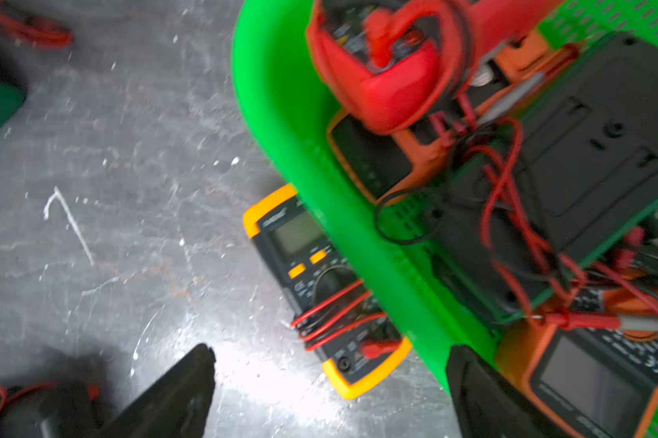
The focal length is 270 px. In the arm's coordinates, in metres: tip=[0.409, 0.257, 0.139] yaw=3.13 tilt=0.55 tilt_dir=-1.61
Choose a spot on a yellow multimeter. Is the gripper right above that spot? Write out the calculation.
Yellow multimeter: at (299, 246)
Where the gripper would land: (336, 298)
Error right in the image ≈ -0.026 m
Error up in the image ≈ 0.032 m
Image right, in the arm's axes = (cos(yaw), sin(yaw)) = (cos(3.13), sin(3.13)) = (-1.000, 0.012)
Image up, in the arm's axes = (-sin(yaw), cos(yaw)) = (-0.012, -1.000)
Move = error right × image right + error up × image up = -0.026 × (-1.000, 0.012) + 0.032 × (-0.012, -1.000) = (0.026, -0.032) m
Target = tip + move = (0.409, 0.257) + (0.026, -0.032) = (0.435, 0.225) m
Distance to move = √(0.026² + (-0.032)²) = 0.041 m
Lined up (within 0.02 m)? 0.041 ≥ 0.02, so no
